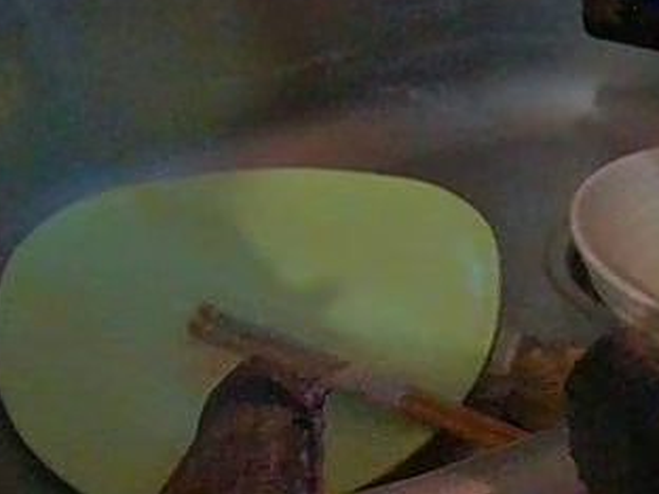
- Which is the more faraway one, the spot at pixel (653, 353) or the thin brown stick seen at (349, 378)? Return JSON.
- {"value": "thin brown stick seen at (349, 378)"}
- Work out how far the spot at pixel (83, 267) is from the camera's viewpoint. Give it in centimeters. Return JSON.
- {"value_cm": 38.8}
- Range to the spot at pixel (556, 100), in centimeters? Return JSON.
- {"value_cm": 49.7}
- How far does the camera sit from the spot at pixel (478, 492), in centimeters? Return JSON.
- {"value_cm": 10.3}
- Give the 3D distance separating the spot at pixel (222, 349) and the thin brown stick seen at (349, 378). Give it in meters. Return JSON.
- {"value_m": 0.055}
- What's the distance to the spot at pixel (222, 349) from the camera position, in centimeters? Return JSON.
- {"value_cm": 35.4}
